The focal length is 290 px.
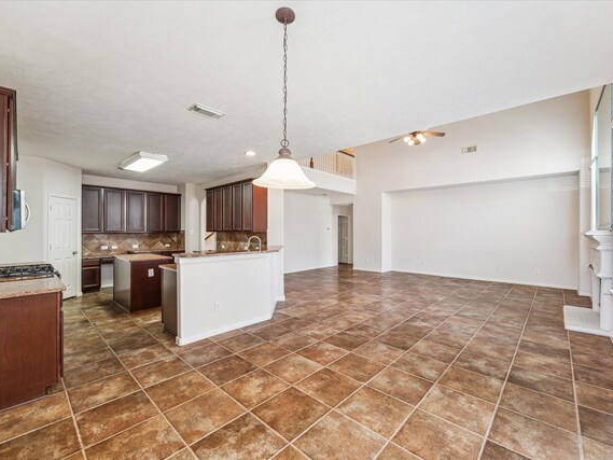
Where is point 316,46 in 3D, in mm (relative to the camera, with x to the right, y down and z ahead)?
(69, -1330, 2080)

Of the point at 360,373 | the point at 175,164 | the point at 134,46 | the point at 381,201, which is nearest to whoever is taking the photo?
the point at 134,46

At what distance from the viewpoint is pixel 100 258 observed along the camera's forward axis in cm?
628

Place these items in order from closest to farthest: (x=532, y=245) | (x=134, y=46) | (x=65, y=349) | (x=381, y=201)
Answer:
(x=134, y=46) → (x=65, y=349) → (x=532, y=245) → (x=381, y=201)

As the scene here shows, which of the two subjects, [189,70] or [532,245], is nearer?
[189,70]

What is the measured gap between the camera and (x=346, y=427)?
1929 mm

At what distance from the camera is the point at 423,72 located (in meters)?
2.43

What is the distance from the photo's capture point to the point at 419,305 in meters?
5.02

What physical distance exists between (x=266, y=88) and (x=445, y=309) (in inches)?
169

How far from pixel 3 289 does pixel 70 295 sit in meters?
4.08

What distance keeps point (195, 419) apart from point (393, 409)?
56.2 inches

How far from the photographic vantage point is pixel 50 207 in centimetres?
512

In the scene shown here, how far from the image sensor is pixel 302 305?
505 centimetres

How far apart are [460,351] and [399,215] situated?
613 centimetres

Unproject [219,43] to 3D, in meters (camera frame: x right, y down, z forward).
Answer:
(-0.63, -1.33, 2.05)

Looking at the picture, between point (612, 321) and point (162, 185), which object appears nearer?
point (612, 321)

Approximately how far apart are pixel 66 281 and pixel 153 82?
16.0ft

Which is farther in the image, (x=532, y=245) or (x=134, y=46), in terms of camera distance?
(x=532, y=245)

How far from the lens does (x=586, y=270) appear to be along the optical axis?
5.79 m

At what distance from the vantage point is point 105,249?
670 centimetres

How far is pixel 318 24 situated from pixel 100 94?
2259mm

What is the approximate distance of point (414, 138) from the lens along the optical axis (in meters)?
6.24

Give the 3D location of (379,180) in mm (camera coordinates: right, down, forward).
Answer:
(2223, -1511, 8733)
